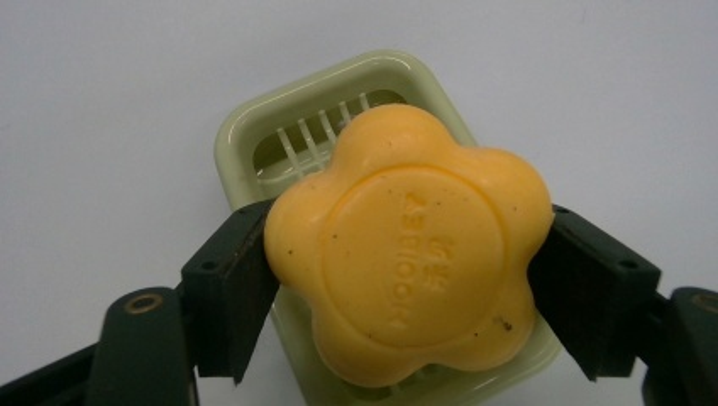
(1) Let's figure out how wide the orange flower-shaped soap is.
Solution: 6 centimeters
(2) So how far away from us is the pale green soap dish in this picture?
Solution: 14 centimeters
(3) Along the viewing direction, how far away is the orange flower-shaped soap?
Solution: 7 centimeters
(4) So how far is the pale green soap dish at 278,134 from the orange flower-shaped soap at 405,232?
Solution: 9 centimeters
